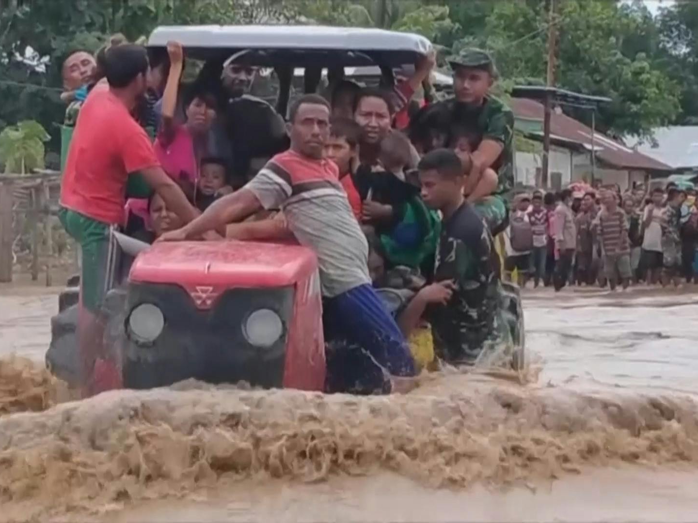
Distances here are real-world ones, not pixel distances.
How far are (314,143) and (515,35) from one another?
4205 cm

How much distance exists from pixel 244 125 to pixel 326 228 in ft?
5.77

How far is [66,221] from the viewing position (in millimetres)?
7317

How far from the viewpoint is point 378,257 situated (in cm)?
772

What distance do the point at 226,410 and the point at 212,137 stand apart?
2745 mm

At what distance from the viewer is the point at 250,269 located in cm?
589

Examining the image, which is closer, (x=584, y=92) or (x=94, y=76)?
(x=94, y=76)

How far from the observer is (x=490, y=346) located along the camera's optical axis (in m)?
8.00

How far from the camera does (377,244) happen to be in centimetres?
775

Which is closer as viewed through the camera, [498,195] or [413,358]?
[413,358]

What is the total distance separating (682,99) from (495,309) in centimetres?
6292

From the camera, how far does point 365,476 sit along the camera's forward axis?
18.1 ft

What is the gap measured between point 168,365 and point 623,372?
679cm

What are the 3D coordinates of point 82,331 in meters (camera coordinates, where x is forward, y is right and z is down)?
(7.22, -1.19, 0.32)

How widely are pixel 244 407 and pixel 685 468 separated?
1.87 m

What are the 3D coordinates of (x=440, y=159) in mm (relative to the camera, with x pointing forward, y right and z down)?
(7335, 418, -467)

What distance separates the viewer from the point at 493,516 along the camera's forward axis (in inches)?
206

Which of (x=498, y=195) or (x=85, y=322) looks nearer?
(x=85, y=322)

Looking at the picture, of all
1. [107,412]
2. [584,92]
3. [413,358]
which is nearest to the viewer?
[107,412]

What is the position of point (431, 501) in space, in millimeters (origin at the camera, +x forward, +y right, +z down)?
(5338, 275, 802)

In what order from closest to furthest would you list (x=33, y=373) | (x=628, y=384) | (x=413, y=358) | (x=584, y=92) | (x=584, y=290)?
(x=413, y=358), (x=33, y=373), (x=628, y=384), (x=584, y=290), (x=584, y=92)

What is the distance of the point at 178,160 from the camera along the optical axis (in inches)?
301

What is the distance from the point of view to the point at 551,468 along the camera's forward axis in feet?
19.2
